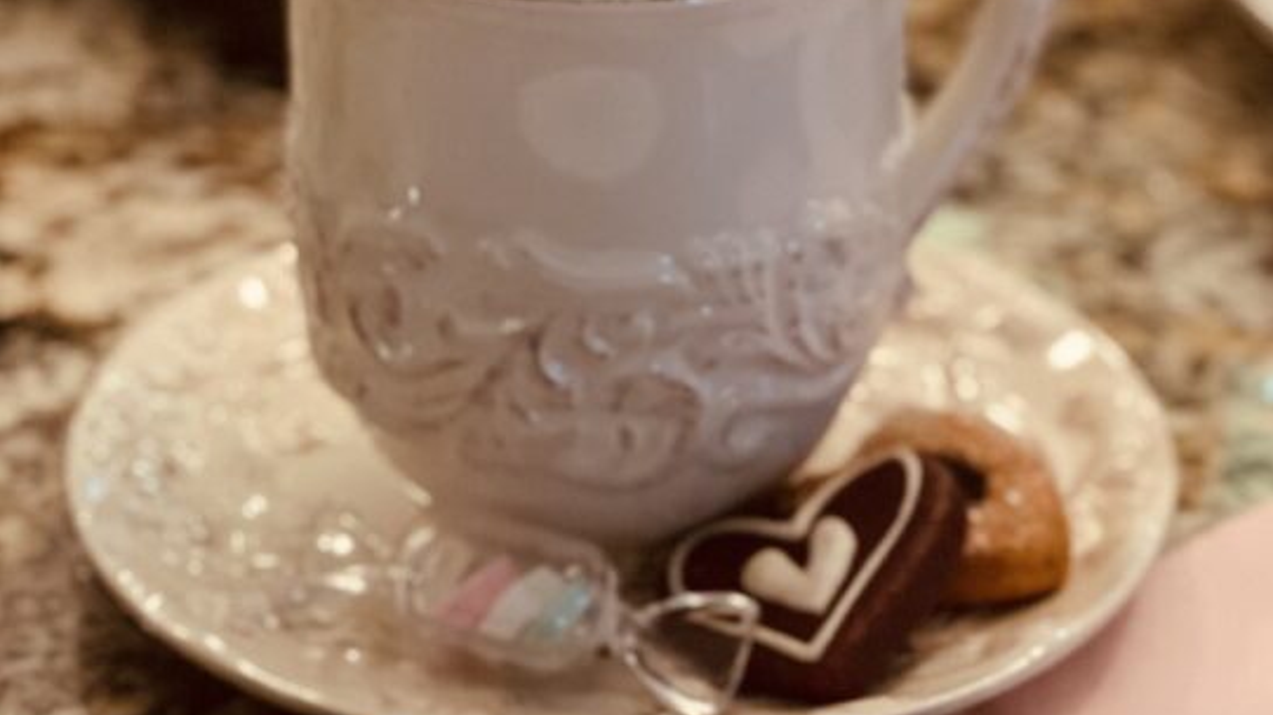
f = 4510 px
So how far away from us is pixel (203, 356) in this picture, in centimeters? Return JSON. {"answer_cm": 77.6}
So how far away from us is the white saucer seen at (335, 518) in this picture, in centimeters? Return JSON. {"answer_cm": 74.3}
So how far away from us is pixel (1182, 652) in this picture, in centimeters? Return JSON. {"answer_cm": 74.2}
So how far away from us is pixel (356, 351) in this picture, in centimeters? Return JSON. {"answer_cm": 69.8}
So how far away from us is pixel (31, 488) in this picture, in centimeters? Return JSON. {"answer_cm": 77.6}
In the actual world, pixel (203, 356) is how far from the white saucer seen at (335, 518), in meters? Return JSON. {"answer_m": 0.053}
